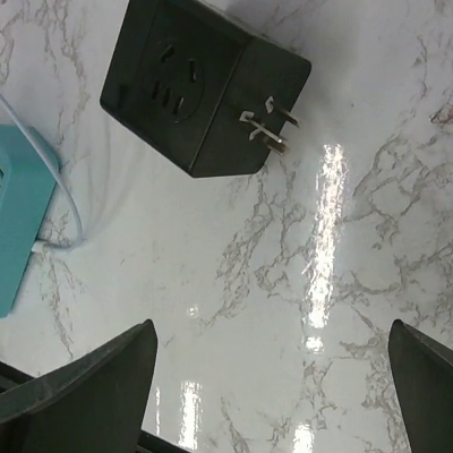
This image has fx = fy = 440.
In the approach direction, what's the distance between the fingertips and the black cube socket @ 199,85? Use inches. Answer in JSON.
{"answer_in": 3.3}
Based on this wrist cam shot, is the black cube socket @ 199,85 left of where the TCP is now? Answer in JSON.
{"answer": true}
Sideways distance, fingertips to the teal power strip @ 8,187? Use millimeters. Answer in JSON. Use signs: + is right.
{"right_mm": -166}
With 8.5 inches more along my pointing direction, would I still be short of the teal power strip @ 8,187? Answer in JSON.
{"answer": false}
